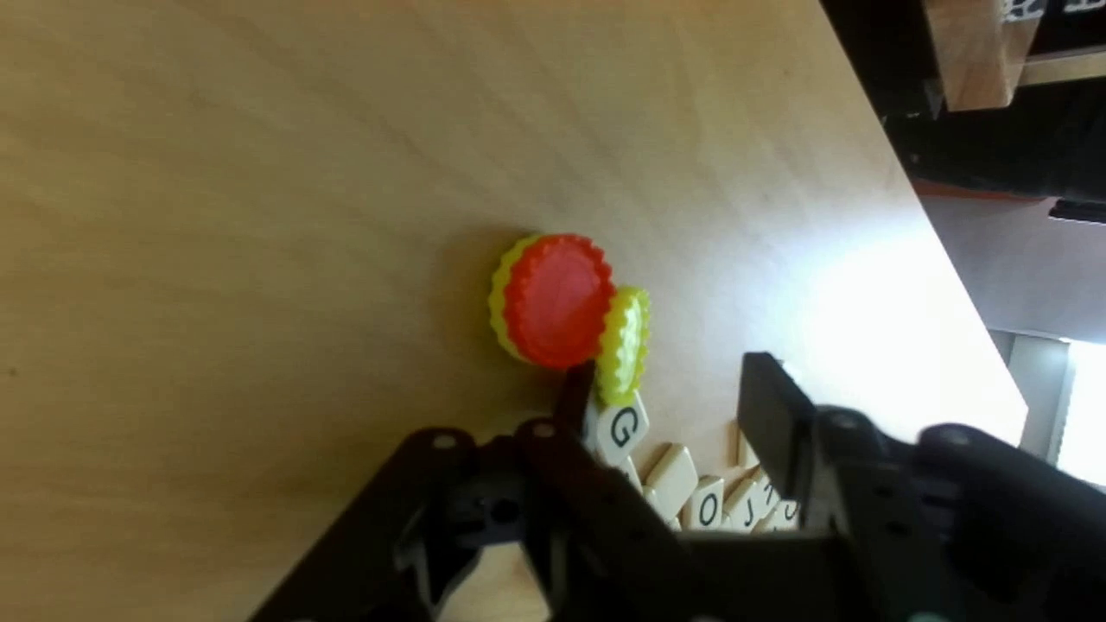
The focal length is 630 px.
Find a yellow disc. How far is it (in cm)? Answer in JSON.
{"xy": [624, 345], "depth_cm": 14.8}
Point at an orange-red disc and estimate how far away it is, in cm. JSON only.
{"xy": [561, 301], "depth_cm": 14.2}
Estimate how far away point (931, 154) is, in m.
0.81
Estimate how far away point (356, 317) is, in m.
0.12
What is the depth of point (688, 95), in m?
0.18
